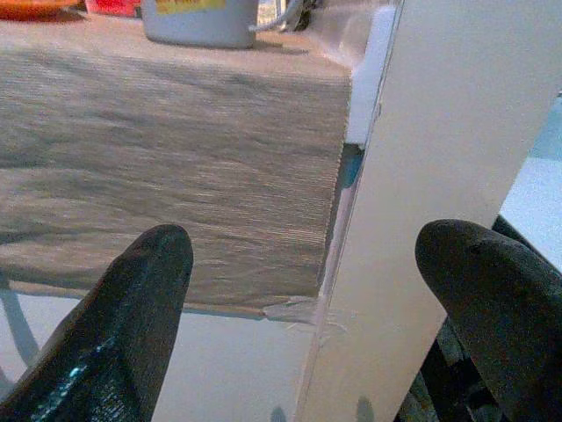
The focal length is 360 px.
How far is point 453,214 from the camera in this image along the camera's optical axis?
8.13 inches

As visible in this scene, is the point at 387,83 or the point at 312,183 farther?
the point at 312,183

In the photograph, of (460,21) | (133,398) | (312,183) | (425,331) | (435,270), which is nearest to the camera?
(133,398)

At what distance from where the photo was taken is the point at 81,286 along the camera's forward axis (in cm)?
26.0

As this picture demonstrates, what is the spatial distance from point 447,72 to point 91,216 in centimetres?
21.8

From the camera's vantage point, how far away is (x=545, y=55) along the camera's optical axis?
161 mm

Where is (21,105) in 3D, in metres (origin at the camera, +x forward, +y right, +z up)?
(0.185, -0.138, 0.054)

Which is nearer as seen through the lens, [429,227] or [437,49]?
[429,227]

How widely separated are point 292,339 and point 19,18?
29.4 centimetres

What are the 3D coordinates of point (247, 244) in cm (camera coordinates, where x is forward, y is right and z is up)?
(22.4, -2.2, -2.5)

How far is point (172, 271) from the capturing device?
0.083 metres

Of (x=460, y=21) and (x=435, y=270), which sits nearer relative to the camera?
(x=435, y=270)

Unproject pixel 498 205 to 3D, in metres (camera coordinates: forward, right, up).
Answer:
(0.203, 0.126, 0.001)

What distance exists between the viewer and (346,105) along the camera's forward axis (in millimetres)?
176

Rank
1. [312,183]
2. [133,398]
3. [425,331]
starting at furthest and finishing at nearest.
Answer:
[425,331] → [312,183] → [133,398]

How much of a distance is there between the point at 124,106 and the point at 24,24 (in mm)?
87

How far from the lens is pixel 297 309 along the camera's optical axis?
259mm

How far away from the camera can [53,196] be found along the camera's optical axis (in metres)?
0.215

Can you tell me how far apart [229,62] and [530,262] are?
0.495 ft

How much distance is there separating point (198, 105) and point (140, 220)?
0.283ft

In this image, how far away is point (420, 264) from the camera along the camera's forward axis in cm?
10.3

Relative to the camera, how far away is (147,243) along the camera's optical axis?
0.081 m

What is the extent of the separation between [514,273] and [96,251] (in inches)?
9.49
